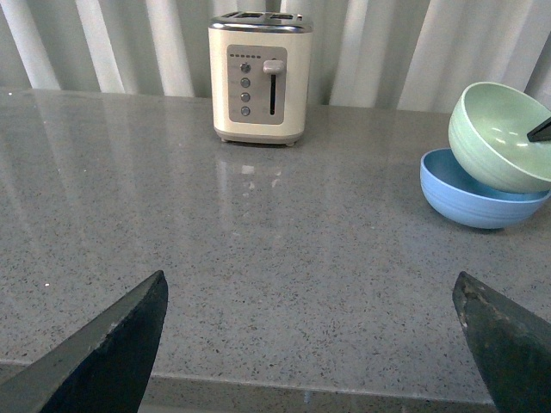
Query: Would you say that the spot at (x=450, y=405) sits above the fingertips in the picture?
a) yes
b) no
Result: b
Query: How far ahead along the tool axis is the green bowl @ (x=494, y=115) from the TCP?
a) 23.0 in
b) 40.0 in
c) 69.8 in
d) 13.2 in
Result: d
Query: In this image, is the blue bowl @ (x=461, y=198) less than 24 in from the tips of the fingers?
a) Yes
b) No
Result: a
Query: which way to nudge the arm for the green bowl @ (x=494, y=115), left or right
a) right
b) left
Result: a
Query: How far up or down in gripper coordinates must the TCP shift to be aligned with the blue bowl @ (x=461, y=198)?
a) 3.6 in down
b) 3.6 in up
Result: a
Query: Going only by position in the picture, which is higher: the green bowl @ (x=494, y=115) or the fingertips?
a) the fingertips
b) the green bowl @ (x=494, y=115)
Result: b
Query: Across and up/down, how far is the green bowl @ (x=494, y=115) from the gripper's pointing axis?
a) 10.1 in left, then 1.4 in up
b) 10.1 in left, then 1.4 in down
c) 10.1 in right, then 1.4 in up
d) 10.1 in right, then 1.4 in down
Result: d
